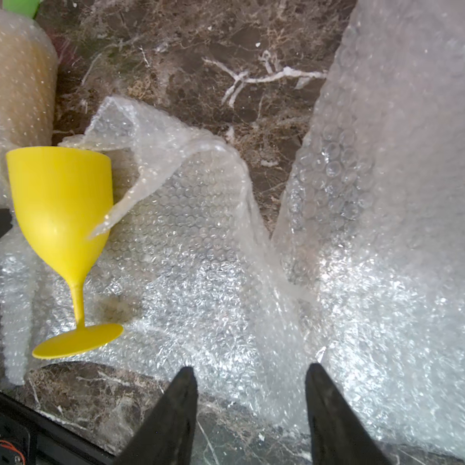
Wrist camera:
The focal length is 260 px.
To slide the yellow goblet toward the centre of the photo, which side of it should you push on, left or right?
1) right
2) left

2

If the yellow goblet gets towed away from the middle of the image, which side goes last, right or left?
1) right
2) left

1

